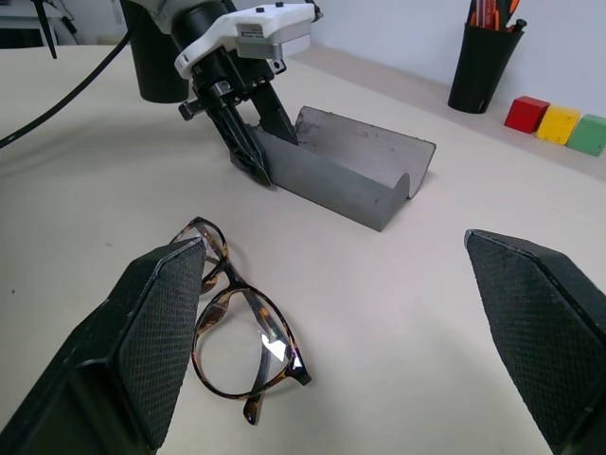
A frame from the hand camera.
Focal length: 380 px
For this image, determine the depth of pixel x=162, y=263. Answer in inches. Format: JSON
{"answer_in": 3.0}

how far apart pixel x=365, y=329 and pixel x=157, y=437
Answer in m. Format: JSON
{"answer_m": 0.148}

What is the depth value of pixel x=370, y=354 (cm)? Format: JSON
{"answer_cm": 18.8}

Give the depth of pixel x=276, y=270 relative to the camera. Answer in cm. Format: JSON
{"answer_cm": 23.4}

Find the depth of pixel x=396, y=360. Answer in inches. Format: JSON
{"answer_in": 7.3}

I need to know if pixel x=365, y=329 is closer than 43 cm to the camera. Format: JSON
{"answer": true}

